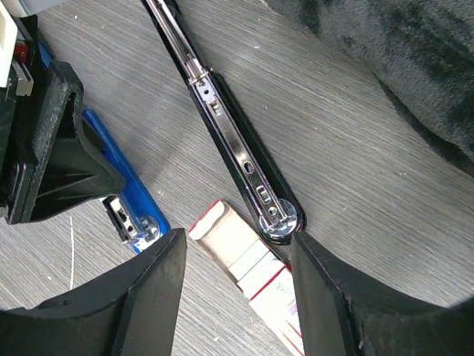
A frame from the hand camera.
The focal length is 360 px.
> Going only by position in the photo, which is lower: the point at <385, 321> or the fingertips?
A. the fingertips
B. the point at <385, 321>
B.
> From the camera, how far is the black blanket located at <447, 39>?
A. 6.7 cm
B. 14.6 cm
B.
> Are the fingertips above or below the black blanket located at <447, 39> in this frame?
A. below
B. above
A.
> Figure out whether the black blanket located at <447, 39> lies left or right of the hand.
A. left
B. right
B.
